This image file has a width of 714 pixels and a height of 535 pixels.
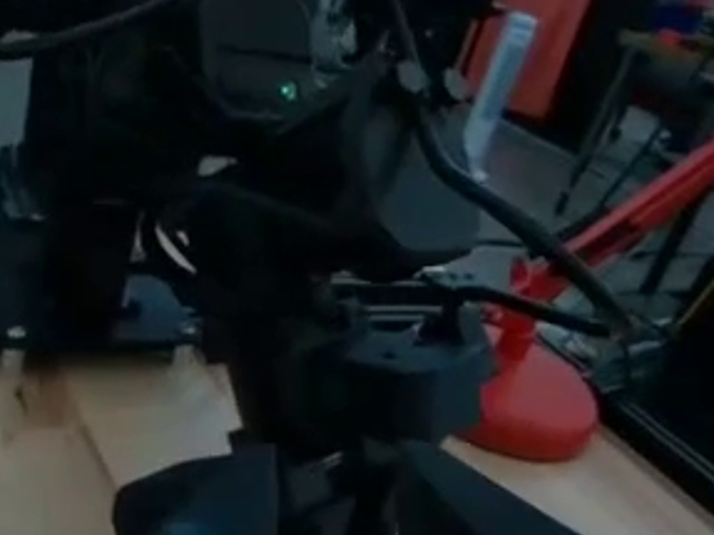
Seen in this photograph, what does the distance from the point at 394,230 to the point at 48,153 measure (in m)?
0.233

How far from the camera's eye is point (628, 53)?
13.456 ft

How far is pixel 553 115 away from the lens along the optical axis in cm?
508.8

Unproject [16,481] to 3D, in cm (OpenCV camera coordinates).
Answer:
(-16.0, 10.0, 35.8)

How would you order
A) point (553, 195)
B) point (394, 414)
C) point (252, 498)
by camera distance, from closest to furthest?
1. point (252, 498)
2. point (394, 414)
3. point (553, 195)

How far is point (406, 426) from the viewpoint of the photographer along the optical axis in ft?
1.003

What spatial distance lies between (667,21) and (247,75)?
15.870 feet

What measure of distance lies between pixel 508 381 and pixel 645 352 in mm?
149

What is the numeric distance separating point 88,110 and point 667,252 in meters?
3.343

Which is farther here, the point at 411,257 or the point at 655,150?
the point at 655,150

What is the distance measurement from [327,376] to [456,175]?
0.091m

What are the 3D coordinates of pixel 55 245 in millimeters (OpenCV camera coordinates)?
(-174, -13, 453)

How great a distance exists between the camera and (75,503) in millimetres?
361

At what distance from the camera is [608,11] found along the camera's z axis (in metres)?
4.860

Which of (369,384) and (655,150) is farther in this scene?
(655,150)

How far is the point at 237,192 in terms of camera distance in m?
0.314

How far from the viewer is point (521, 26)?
14.882ft

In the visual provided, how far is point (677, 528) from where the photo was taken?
525 millimetres

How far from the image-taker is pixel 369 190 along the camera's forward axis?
0.896 feet

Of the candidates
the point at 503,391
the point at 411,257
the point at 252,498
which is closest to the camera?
the point at 252,498

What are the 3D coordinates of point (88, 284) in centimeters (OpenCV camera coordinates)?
(-15.7, 1.0, 45.8)

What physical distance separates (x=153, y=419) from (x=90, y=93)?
178mm

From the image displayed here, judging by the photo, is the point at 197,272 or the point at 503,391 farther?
the point at 503,391
